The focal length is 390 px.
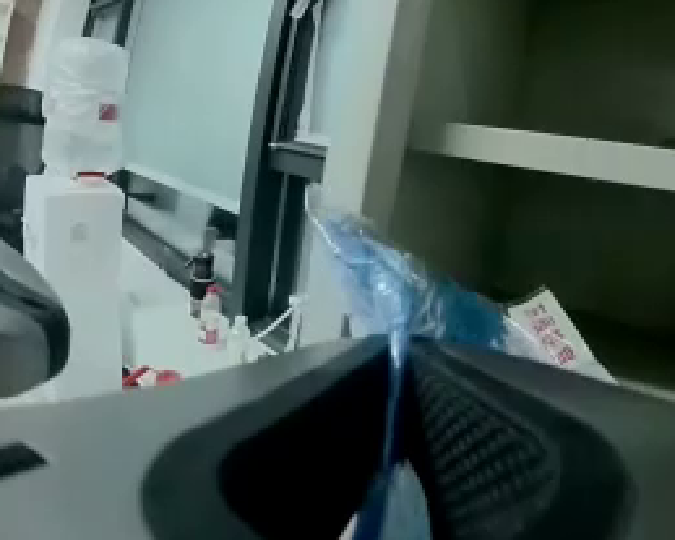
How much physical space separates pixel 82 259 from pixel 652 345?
1507 mm

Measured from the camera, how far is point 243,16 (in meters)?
1.400

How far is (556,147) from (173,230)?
2163mm

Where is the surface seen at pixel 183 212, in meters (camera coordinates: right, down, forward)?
(-0.790, -0.264, 1.998)

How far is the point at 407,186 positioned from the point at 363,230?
0.125 meters

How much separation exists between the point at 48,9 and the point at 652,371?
169.55 inches

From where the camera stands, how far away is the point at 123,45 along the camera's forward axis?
217.5cm

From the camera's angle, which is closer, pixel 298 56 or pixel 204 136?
pixel 298 56

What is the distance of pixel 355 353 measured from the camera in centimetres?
10.8

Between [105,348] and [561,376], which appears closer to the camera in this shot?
[561,376]

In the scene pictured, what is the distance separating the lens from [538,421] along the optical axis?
0.228 ft

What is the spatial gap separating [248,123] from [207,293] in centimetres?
64.3

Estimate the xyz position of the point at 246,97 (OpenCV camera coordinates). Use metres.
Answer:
(-0.375, -0.649, 1.437)

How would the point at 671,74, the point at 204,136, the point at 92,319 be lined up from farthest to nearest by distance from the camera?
the point at 204,136 → the point at 92,319 → the point at 671,74

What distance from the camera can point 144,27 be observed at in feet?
6.712

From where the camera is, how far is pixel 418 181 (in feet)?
0.860

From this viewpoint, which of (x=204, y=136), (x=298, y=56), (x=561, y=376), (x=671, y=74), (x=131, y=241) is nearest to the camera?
(x=561, y=376)

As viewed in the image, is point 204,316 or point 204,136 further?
point 204,136

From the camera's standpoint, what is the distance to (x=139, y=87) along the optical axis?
2108 millimetres

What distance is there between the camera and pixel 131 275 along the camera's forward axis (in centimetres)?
184.5

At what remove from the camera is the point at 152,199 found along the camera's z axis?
2.240 m

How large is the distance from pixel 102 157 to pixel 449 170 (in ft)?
4.339

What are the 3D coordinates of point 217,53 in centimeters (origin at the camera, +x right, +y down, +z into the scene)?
(-56.0, -91.1, 154.3)
